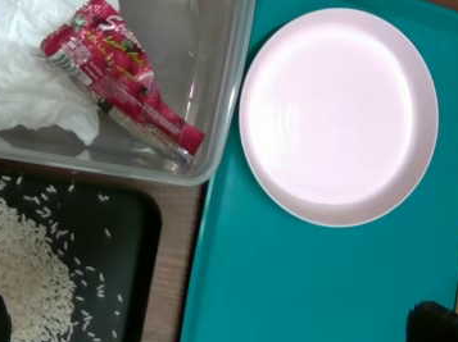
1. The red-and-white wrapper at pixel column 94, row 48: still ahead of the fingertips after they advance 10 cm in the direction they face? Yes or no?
yes
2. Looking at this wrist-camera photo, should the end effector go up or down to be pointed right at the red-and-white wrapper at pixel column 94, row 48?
up
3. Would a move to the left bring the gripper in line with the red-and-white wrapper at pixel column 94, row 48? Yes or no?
yes
